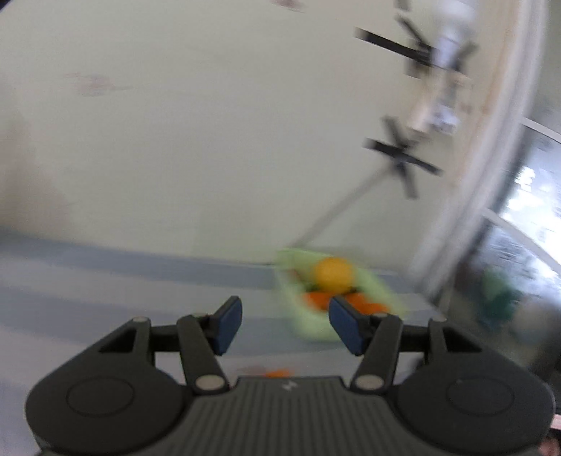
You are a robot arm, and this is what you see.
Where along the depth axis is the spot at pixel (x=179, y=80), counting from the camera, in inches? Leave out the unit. 10.7
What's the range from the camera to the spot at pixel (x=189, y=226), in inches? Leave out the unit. 14.9
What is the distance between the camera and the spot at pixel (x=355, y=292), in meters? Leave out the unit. 0.418
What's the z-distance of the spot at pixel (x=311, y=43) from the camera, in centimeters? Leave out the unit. 30.3
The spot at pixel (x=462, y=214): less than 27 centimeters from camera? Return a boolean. False
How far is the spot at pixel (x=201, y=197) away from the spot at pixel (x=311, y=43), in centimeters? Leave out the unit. 26.4
